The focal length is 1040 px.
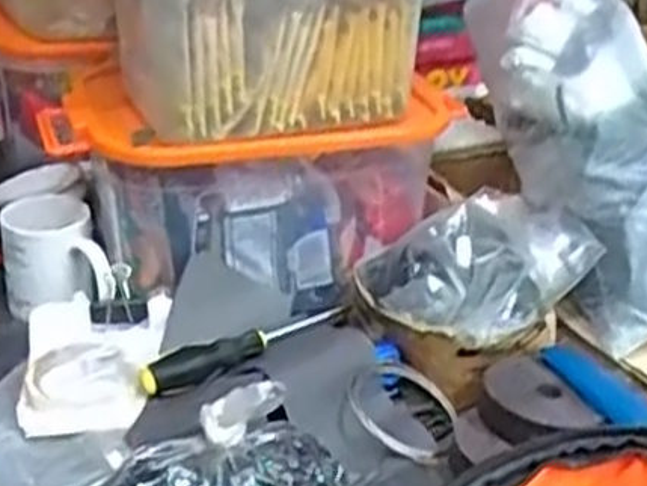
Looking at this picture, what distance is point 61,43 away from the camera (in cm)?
107.5

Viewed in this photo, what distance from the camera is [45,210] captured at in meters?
0.950

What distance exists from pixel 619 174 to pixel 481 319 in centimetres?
20.2

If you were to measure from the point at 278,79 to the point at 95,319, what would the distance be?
0.825 ft

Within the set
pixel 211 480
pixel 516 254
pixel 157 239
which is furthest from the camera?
pixel 157 239

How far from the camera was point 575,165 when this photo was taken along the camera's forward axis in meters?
0.935

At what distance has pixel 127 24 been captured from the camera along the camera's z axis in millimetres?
877

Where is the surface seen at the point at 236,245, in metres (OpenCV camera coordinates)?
(-0.078, 0.002, 0.919)

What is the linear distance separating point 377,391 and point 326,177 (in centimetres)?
19.5

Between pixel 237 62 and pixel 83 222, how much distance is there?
8.42 inches

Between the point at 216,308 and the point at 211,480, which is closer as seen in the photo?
the point at 211,480

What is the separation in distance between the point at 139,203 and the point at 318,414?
248mm

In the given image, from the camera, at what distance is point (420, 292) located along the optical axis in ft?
2.777

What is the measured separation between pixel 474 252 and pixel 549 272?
0.293 ft

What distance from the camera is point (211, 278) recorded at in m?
0.904

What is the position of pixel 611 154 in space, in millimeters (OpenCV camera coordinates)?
(252, -77, 916)

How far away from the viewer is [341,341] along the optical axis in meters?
0.888

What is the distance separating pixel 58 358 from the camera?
33.41 inches

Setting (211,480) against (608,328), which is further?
(608,328)

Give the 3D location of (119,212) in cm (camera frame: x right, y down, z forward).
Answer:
(-17.9, -2.7, 90.8)

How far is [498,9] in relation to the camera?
101.6cm

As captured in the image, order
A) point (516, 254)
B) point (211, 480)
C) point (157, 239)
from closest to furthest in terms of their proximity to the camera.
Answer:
1. point (211, 480)
2. point (516, 254)
3. point (157, 239)
